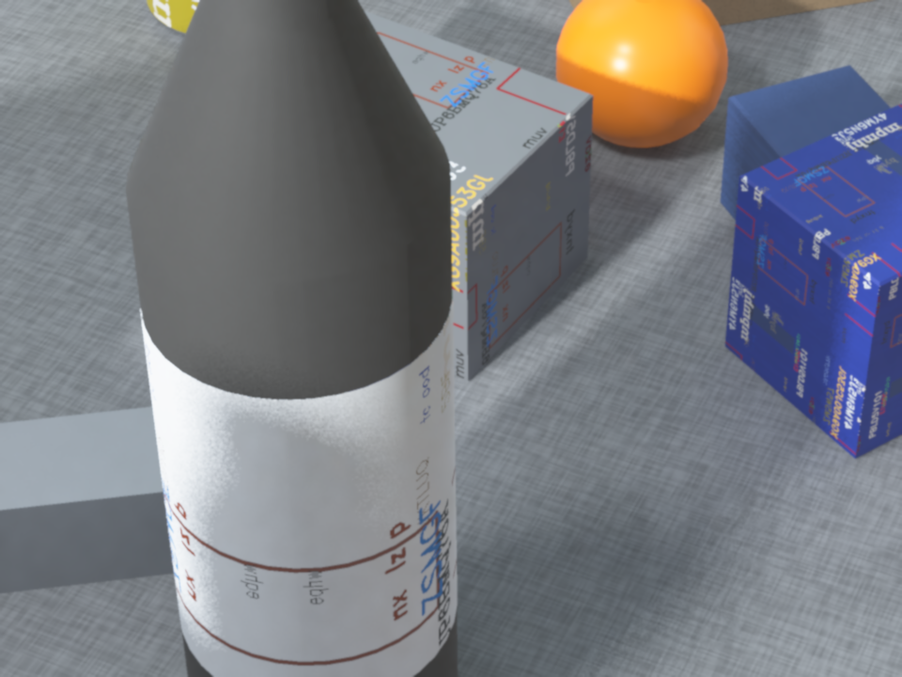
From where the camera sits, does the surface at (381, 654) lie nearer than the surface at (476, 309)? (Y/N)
Y.
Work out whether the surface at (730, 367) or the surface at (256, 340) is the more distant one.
The surface at (730, 367).
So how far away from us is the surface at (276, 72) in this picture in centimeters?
Close to 51.9 cm.
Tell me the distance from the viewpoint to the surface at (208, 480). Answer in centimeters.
Its depth is about 58.4 cm.
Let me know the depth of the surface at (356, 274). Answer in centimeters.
The surface at (356, 274) sits about 53.7 cm away.
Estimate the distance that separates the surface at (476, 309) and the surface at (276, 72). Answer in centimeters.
It's about 25.8 cm.
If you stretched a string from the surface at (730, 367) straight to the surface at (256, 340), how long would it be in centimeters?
My estimate is 27.7 cm.
